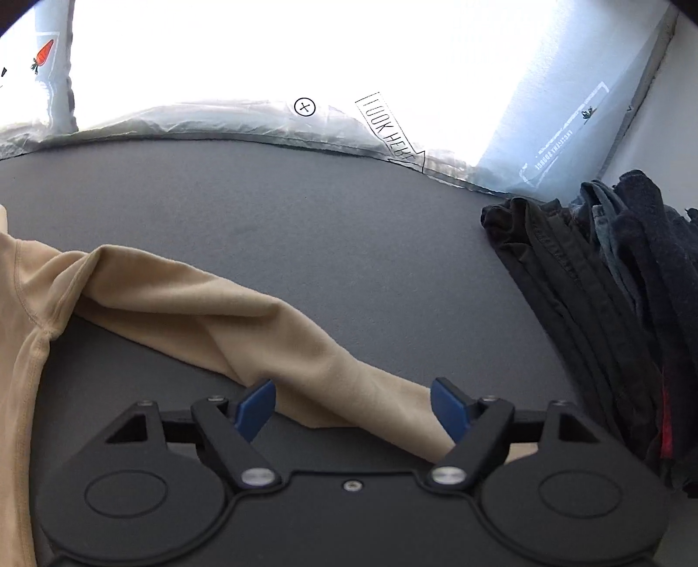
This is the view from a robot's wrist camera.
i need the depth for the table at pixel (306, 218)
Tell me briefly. It's 293 millimetres away.
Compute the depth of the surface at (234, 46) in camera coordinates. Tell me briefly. Its depth is about 281 millimetres.
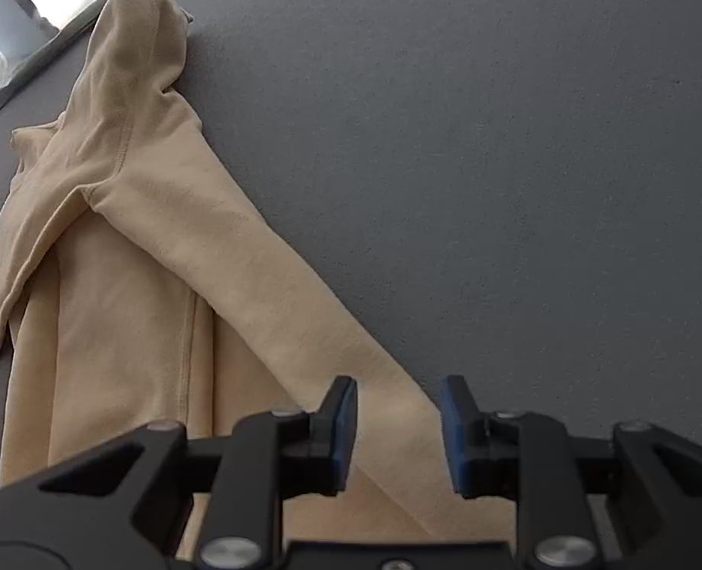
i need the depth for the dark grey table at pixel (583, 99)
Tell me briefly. It's 241 millimetres away.
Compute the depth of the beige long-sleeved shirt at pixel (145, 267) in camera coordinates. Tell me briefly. Its depth is about 271 millimetres.
